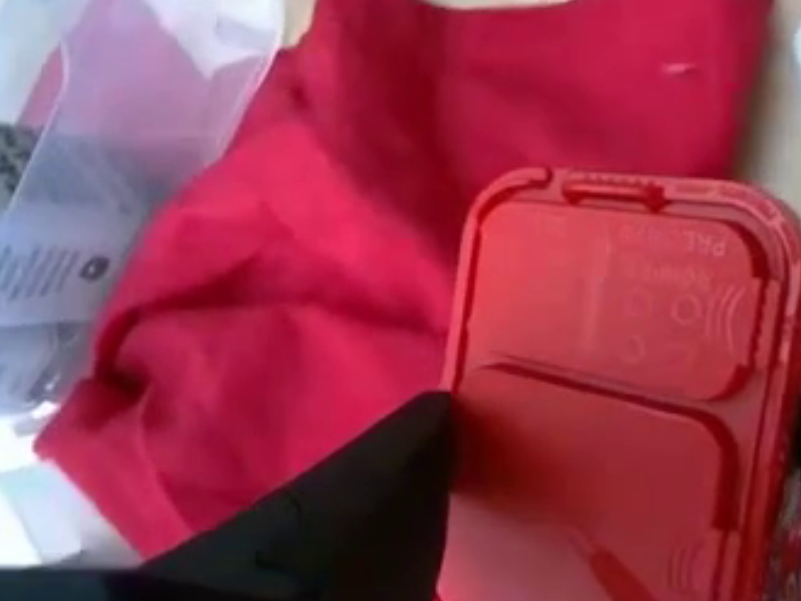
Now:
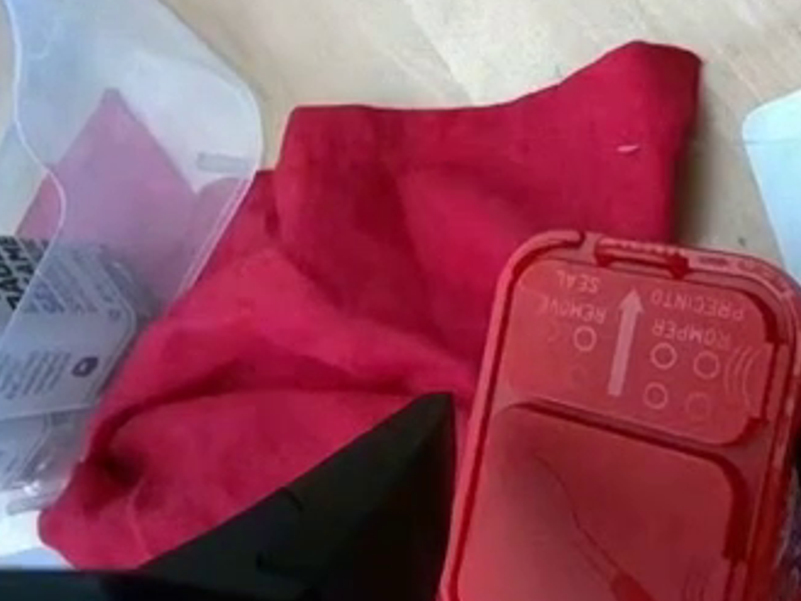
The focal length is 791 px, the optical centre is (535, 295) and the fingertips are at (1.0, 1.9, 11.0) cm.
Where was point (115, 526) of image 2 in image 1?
[120, 448]
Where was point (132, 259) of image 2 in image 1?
[140, 150]
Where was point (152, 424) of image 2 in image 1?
[159, 333]
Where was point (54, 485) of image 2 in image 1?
[59, 400]
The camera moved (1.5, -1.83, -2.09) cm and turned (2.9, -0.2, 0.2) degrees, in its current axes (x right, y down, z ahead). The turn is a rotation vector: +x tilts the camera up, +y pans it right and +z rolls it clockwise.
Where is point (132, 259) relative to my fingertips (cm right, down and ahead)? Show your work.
Match in image 1: (140, 150)
Lens distortion: small
Corrected for the turn = (140, 150) rotated by (-2.9, 0.2, -0.2) degrees = (146, 193)
Disparity in y = 193 - 259 = -66 px
Pixels from centre = 193 - 295 = -102 px
Depth = (focal length * move down - pixels from centre * move ahead) / disparity = (791 * (-1.83) - (-102) * (-2.09)) / (-66) = (-1447.53 - 213.18) / (-66) = -1660.71 / (-66) = 25.2 cm
Right of the camera = (x - centre x) * depth / focal length = (132 - 535) * 25.2 / 791 = -12.8 cm
Down from the camera = (y - centre y) * depth / focal length = (259 - 295) * 25.2 / 791 = -1.1 cm
Offset = (right, down, depth) - fingertips = (-12.8, -1.1, 25.2) - (1.0, 1.9, 11.0) = (-13.8, -3.0, 14.2) cm
Between the fingers? no
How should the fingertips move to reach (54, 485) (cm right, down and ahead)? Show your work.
Match in image 1: (59, 400)
Lens distortion: small
Corrected for the turn = (59, 400) rotated by (-2.9, 0.2, -0.2) degrees = (59, 442)
Disparity in y = 442 - 485 = -43 px
Pixels from centre = 442 - 295 = 147 px
Depth = (focal length * move down - pixels from centre * move ahead) / disparity = (791 * (-1.83) - 147 * (-2.09)) / (-43) = (-1447.53 - (-307.23)) / (-43) = -1140.3 / (-43) = 26.5 cm
Right of the camera ≈ -16.3 cm
Down from the camera ≈ 6.4 cm
Offset = (right, down, depth) - fingertips = (-16.3, 6.4, 26.5) - (1.0, 1.9, 11.0) = (-17.3, 4.5, 15.5) cm
Between the fingers? no
